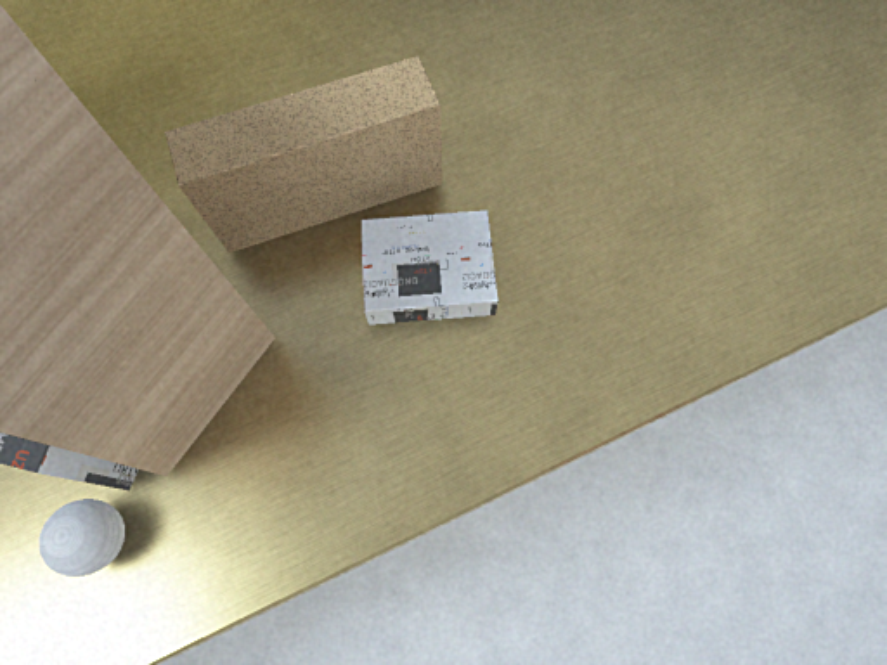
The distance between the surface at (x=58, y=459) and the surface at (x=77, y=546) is 5 cm.
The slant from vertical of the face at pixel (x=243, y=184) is 0°.
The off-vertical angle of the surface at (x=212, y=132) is 90°.
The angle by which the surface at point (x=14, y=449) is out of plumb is 90°.
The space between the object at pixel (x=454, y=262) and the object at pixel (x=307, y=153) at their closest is 2 cm.
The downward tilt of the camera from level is 70°.
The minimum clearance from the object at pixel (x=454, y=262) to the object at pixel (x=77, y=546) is 17 cm.
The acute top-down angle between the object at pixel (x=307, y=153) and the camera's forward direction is 72°.
